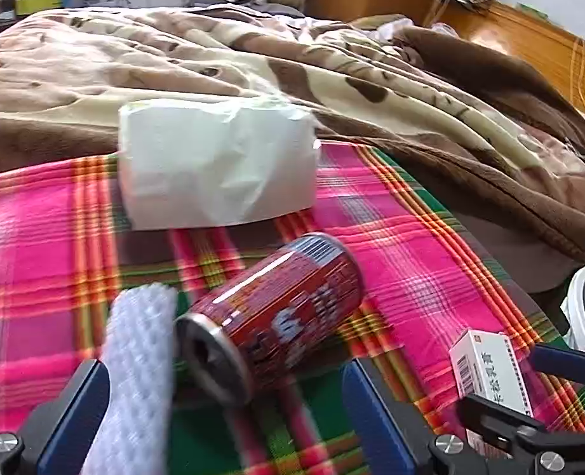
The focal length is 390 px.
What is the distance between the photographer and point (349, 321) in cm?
22.5

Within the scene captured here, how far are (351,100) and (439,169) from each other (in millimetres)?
259

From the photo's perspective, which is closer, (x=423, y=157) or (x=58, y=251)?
(x=58, y=251)

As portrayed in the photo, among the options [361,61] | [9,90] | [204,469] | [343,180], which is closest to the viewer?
[204,469]

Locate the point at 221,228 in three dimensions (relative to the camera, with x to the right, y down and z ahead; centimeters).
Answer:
(-4.8, -0.6, 26.4)

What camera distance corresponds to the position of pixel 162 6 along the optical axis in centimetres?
208.1

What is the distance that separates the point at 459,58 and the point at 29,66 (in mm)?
1147

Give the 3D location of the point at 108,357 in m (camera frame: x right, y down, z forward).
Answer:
(-0.075, 0.049, 0.143)

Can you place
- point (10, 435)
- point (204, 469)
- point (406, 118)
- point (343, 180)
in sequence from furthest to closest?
point (406, 118) > point (343, 180) > point (204, 469) > point (10, 435)

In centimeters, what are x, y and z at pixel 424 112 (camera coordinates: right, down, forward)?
(24.8, -22.7, 66.7)

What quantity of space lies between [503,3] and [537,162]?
1.27 meters

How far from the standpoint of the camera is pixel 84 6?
181.5 cm

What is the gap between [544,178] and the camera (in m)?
0.70

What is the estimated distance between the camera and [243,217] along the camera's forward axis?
0.25m

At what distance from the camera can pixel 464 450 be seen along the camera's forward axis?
0.07 meters

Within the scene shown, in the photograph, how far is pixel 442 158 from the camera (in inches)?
20.27

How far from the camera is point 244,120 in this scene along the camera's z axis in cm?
26.2

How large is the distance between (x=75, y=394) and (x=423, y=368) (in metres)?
0.18

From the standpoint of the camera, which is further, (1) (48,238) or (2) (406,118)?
(2) (406,118)

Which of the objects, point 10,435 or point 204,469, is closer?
point 10,435

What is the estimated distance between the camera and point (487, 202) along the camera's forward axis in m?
0.55

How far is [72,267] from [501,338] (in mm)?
260

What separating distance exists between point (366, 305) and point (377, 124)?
48.4 centimetres
